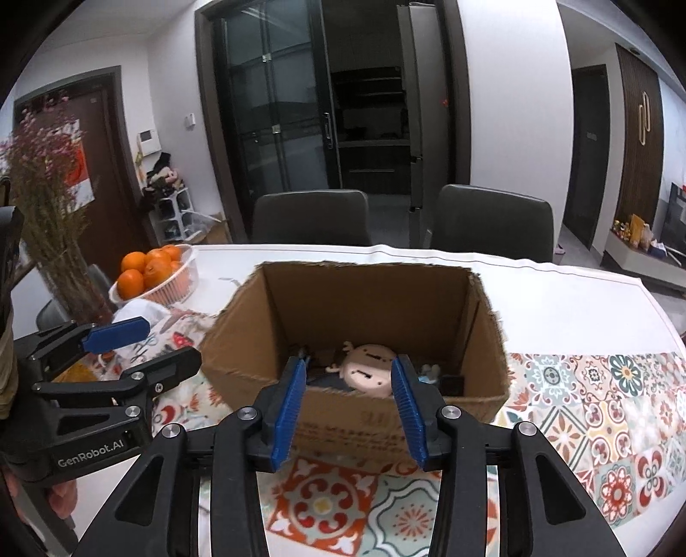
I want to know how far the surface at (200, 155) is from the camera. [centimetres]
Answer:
142.2 centimetres
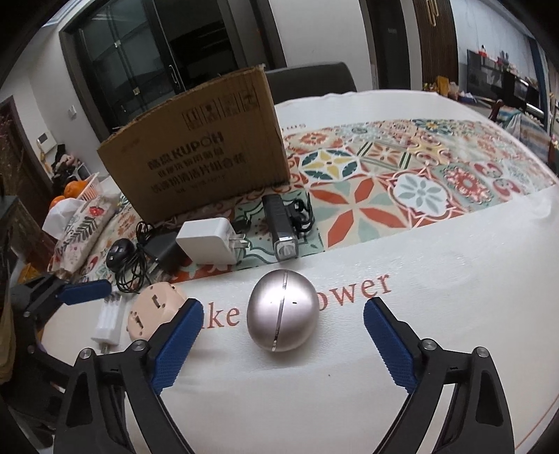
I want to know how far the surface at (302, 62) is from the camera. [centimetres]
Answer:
103.4 centimetres
